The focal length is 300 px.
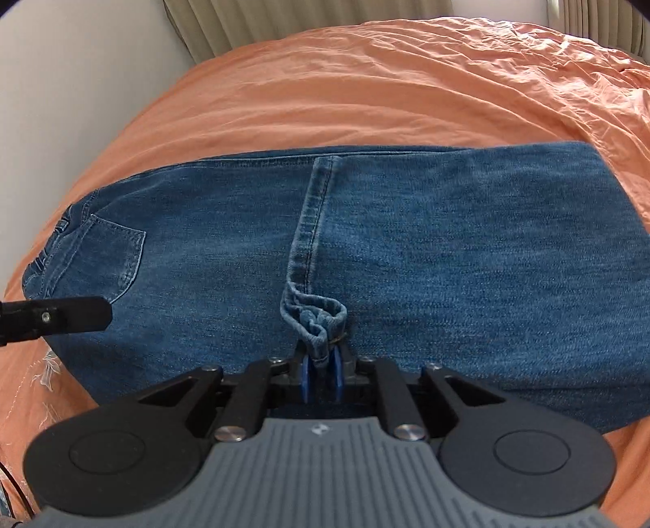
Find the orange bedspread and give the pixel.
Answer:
(365, 89)

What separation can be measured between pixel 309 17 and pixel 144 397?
157.0 centimetres

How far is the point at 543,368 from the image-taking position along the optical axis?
0.11 m

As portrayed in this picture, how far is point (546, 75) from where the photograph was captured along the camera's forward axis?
0.30m

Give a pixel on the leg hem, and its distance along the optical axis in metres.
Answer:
(315, 314), 0.150 metres

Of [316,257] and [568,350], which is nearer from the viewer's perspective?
[568,350]

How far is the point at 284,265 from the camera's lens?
0.20 metres

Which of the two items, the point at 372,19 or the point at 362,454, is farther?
the point at 372,19

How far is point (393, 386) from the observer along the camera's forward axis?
0.08 metres

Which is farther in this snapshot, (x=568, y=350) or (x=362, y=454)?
(x=568, y=350)

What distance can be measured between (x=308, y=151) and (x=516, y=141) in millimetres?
202

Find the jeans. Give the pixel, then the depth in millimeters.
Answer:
[447,264], 168 millimeters

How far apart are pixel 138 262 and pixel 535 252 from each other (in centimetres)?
30.8

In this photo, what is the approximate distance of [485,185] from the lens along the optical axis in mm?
185

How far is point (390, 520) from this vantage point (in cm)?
3.4

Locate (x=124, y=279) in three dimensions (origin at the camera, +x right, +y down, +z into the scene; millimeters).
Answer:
(-176, 6, 235)

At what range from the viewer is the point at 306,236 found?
0.674 feet

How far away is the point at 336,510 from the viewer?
3.7cm

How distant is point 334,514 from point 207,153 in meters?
0.37

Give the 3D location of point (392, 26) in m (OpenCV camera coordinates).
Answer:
(0.188, -0.639, 0.582)
